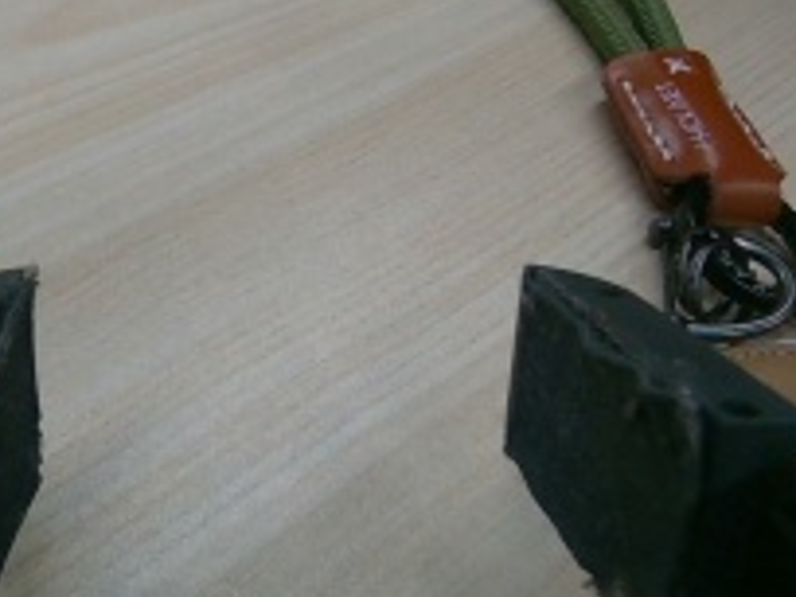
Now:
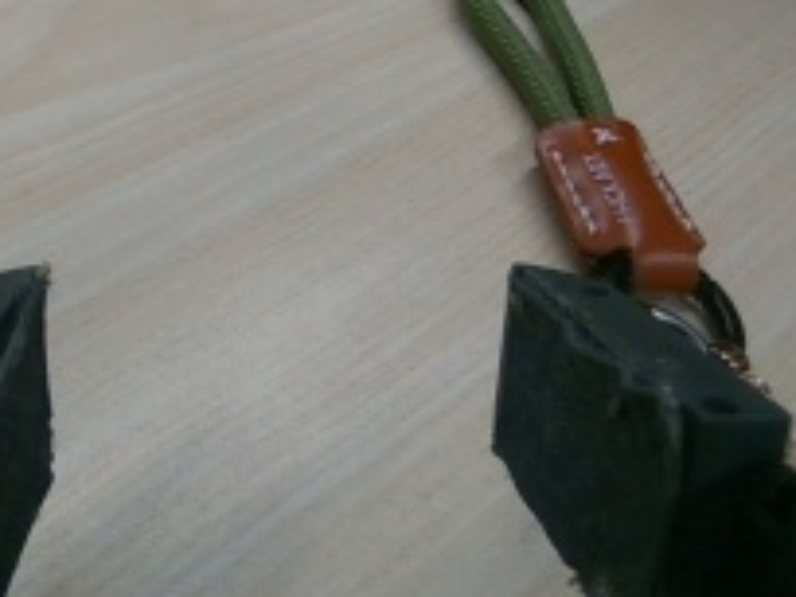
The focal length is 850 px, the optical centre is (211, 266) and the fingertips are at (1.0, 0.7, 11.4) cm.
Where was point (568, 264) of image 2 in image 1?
[637, 198]
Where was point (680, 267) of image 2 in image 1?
[761, 196]
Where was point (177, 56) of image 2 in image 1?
out of view
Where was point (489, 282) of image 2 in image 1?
[558, 211]
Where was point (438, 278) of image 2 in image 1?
[504, 207]
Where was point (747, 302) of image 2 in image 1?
out of view
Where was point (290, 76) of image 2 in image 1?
[348, 8]
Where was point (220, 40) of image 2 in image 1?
out of view
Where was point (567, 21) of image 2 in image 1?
out of view
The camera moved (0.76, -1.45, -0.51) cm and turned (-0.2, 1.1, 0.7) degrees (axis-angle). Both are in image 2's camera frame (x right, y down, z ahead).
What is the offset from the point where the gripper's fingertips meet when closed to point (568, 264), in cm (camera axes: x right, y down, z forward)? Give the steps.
Match in image 1: (637, 198)
Lens distortion: small
Without the rotation = (637, 198) rotated by (0.2, -1.1, -0.7) degrees = (616, 191)
Parallax in y = 191 − 264 = -73 px
Pixels from centre = 191 − 266 = -75 px
Depth = (focal length × move down − pixels from centre × move ahead) / parallax = (850 × (-1.45) − (-75) × (-0.51)) / (-73) = (-1232.5 − 38.25) / (-73) = -1270.75 / (-73) = 17.4 cm
Right of the camera = (x − centre x) × depth / focal length = (568 − 211) × 17.4 / 850 = 7.3 cm
Down from the camera = (y − centre y) × depth / focal length = (264 − 266) × 17.4 / 850 = 0.0 cm
Offset = (right, down, depth) − fingertips = (7.3, 0.0, 17.4) − (1.0, 0.7, 11.4) = (6.3, -0.7, 6.0) cm
Would the fingertips close on that exact spot? no
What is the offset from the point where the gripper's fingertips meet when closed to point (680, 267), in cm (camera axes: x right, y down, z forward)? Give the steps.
Match in image 1: (761, 196)
Lens distortion: small
Without the rotation = (761, 196) rotated by (0.2, -1.1, -0.7) degrees = (737, 187)
Parallax in y = 187 − 267 = -80 px
Pixels from centre = 187 − 266 = -79 px
Depth = (focal length × move down − pixels from centre × move ahead) / parallax = (850 × (-1.45) − (-79) × (-0.51)) / (-80) = (-1232.5 − 40.29) / (-80) = -1272.79 / (-80) = 15.9 cm
Right of the camera = (x − centre x) × depth / focal length = (680 − 211) × 15.9 / 850 = 8.8 cm
Down from the camera = (y − centre y) × depth / focal length = (267 − 266) × 15.9 / 850 = 0.0 cm
Offset = (right, down, depth) − fingertips = (8.8, 0.0, 15.9) − (1.0, 0.7, 11.4) = (7.8, -0.7, 4.5) cm
Would the fingertips close on that exact spot? no
